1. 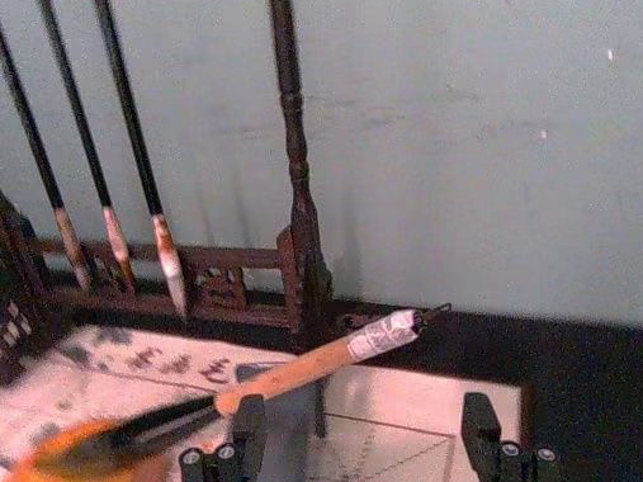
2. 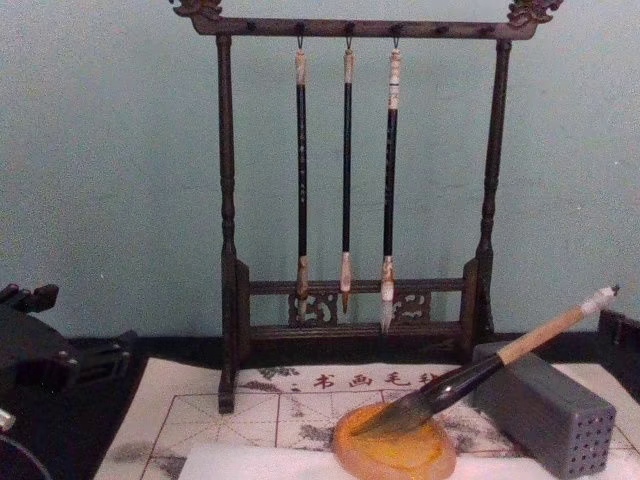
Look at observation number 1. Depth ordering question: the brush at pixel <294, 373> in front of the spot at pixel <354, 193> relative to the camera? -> Yes.
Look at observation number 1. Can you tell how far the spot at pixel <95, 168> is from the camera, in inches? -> 13.2 inches or so.
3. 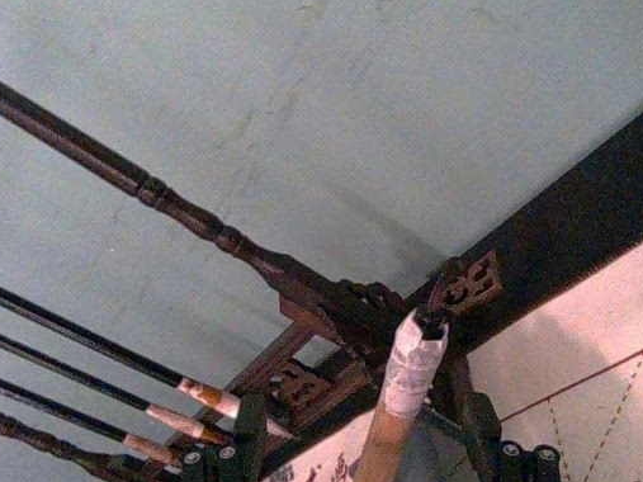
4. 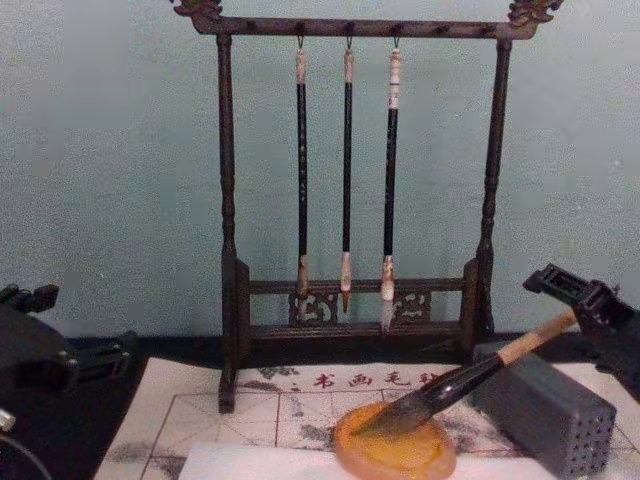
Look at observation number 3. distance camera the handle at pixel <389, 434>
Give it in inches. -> The depth is 6.1 inches.
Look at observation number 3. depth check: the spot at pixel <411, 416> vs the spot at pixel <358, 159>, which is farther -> The spot at pixel <358, 159>, by depth.
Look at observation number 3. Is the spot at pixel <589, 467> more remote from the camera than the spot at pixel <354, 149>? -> No.
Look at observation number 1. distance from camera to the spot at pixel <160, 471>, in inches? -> It's about 11.8 inches away.
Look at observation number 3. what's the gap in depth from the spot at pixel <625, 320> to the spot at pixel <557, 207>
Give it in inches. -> 3.4 inches more distance.
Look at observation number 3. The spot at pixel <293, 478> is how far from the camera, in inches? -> Somewhere near 15.5 inches.
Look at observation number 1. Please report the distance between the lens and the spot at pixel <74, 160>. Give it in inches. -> Maybe 20.2 inches.
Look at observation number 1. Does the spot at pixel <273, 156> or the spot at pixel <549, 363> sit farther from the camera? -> The more distant is the spot at pixel <273, 156>.
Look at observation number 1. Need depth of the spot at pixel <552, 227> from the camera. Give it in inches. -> The camera is 14.9 inches from the spot at pixel <552, 227>.
